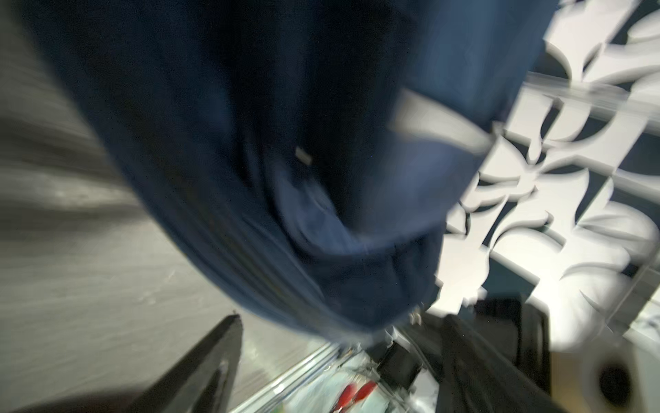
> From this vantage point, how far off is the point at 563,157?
Close to 0.654 meters.
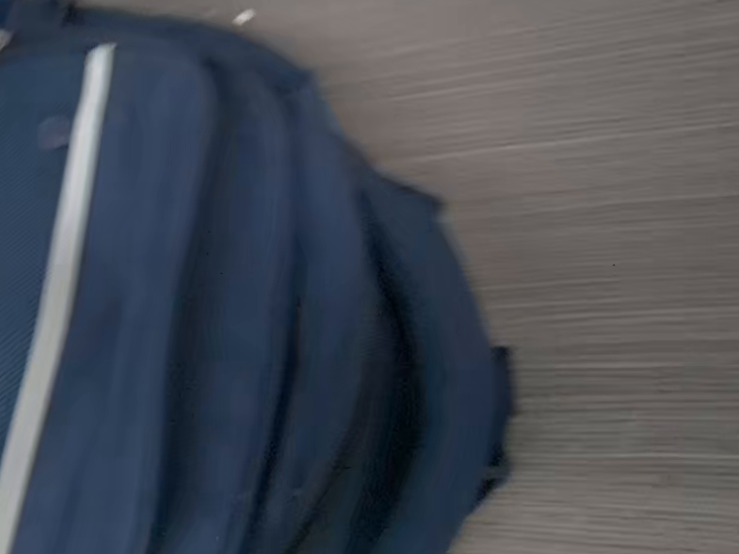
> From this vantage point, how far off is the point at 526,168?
Close to 0.338 meters.
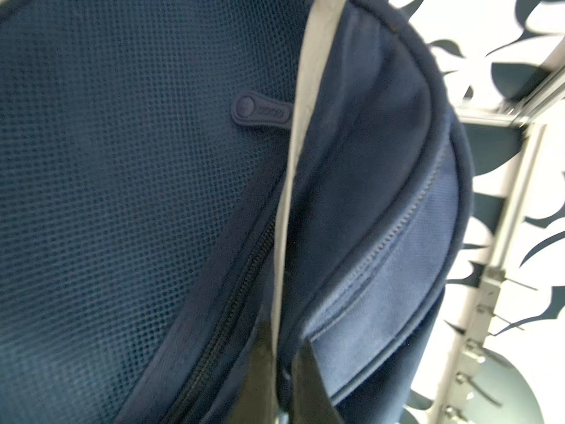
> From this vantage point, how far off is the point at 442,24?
Close to 0.381 meters.
